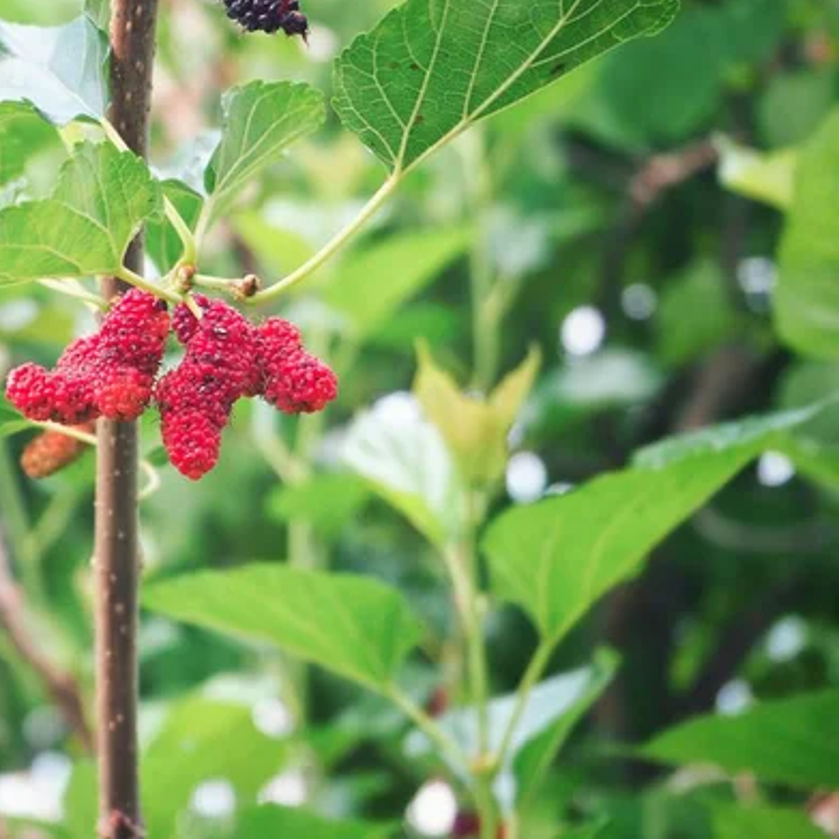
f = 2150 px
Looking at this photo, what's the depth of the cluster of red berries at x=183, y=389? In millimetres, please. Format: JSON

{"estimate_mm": 297}

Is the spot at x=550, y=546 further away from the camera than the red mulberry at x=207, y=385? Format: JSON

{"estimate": true}

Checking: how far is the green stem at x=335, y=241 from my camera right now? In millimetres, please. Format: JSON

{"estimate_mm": 318}

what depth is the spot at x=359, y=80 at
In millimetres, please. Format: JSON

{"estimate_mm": 321}

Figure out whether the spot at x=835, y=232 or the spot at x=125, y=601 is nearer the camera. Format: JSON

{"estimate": "spot at x=125, y=601"}

